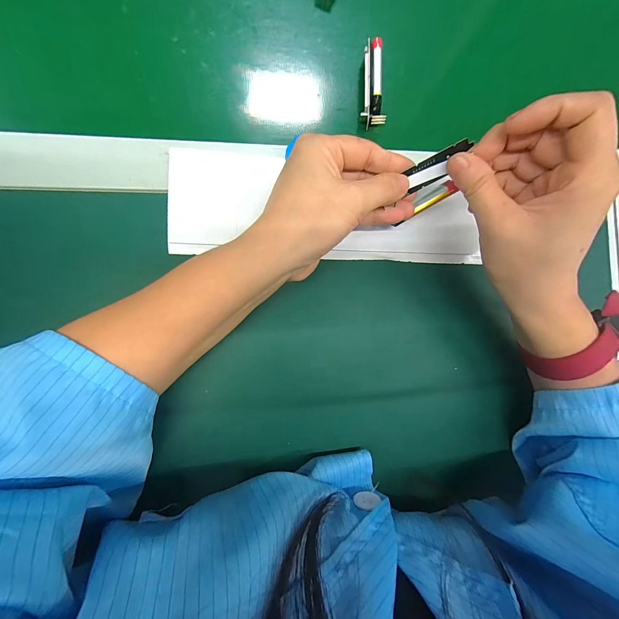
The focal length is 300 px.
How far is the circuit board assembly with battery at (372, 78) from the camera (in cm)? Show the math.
Endpoints: (369, 38), (373, 127)
Actual size ≈ 7.5 cm
Apparent size = √((373 − 369)² + (127 − 38)²) = 89 px
Depth = focal length × actual size / apparent size = 300 × 7.5 / 89 = 25.3 cm
